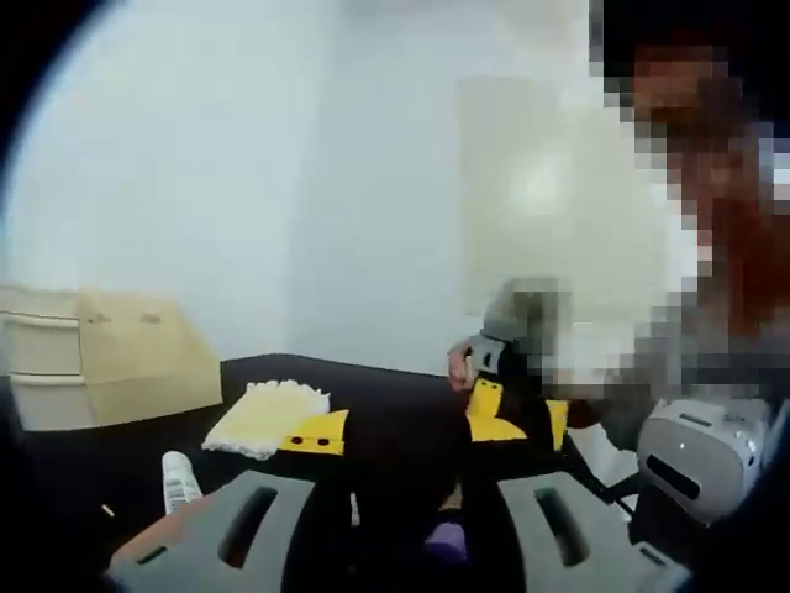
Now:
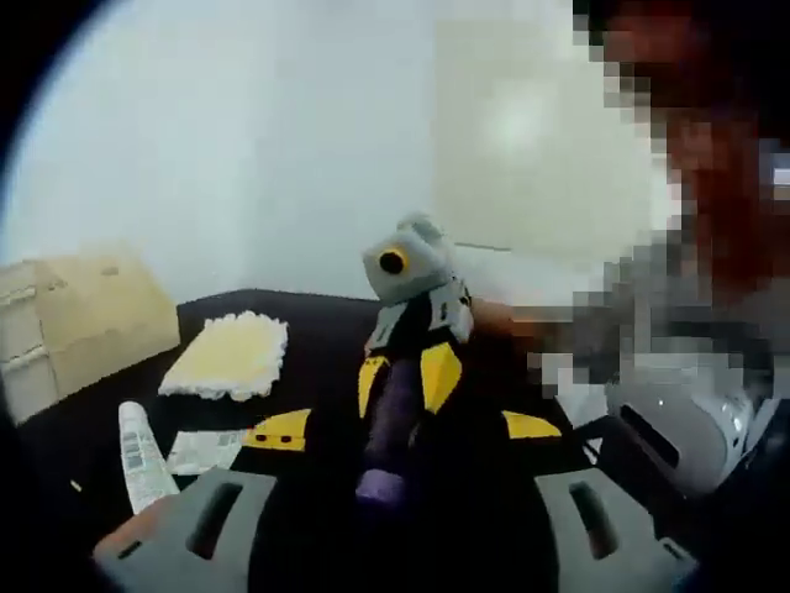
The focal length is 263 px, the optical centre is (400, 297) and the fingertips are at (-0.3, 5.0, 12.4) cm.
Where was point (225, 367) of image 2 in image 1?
[269, 430]
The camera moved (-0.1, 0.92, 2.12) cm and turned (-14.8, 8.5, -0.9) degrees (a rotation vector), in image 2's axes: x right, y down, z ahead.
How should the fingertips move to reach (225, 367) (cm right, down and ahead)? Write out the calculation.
In image 1: (269, 430)
Lens distortion: too large to triangulate
Estimated depth: about 20.3 cm
Right of the camera: about -16.7 cm
Down from the camera: about 6.7 cm
Offset = (right, down, depth) - fingertips = (-16.7, 6.7, 20.3) - (-0.3, 5.0, 12.4) = (-16.4, 1.7, 7.9) cm
Between the fingers? no
